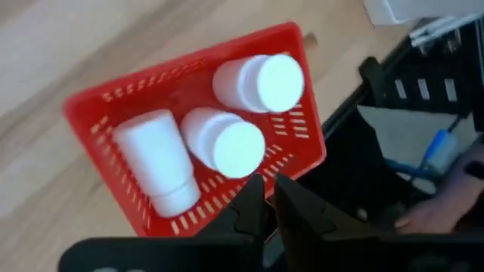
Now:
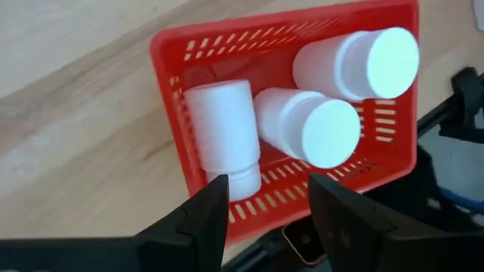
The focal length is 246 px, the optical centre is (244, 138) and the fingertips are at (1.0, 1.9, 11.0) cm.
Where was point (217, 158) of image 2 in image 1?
[153, 183]
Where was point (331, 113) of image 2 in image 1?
[234, 134]
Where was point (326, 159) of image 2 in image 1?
[238, 171]
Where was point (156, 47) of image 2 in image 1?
[70, 110]
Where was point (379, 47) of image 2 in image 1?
[266, 76]
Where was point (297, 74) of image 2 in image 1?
[216, 91]
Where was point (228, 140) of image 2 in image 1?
[158, 166]
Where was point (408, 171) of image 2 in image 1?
[322, 159]
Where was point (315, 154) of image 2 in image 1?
[228, 169]
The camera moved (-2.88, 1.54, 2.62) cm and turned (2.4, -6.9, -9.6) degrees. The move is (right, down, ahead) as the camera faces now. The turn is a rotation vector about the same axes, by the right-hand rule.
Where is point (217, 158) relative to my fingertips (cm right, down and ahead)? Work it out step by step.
In image 1: (153, 183)
Lens distortion: small
Corrected for the turn = (153, 183) rotated by (-2.4, 6.9, 9.6) degrees = (178, 179)
Disparity in x = 178 - 217 = -39 px
Pixels from centre = 178 - 244 = -66 px
Depth = (focal length * move right - pixels from centre * move ahead) / disparity = (246 * (-2.88) - (-66) * 2.62) / (-39) = (-708.48 - (-172.92)) / (-39) = -535.56 / (-39) = 13.7 cm
Right of the camera = (x - centre x) * depth / focal length = (217 - 244) * 13.7 / 246 = -1.5 cm
Down from the camera = (y - centre y) * depth / focal length = (158 - 138) * 13.7 / 246 = 1.1 cm
From the fingertips = (right, down, depth) - fingertips = (-1.5, 1.1, 13.7) - (1.0, 1.9, 11.0) = (-2.5, -0.8, 2.7) cm
Would the fingertips close on that exact spot? no
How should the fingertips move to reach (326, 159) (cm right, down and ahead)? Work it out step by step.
In image 1: (238, 171)
Lens distortion: small
Corrected for the turn = (238, 171) rotated by (-2.4, 6.9, 9.6) degrees = (261, 183)
Disparity in x = 261 - 326 = -65 px
Pixels from centre = 261 - 244 = 17 px
Depth = (focal length * move right - pixels from centre * move ahead) / disparity = (246 * (-2.88) - 17 * 2.62) / (-65) = (-708.48 - 44.54) / (-65) = -753.02 / (-65) = 11.6 cm
Right of the camera = (x - centre x) * depth / focal length = (326 - 244) * 11.6 / 246 = 3.9 cm
Down from the camera = (y - centre y) * depth / focal length = (159 - 138) * 11.6 / 246 = 1.0 cm
From the fingertips = (right, down, depth) - fingertips = (3.9, 1.0, 11.6) - (1.0, 1.9, 11.0) = (2.9, -0.9, 0.6) cm
Would the fingertips close on that exact spot? maybe
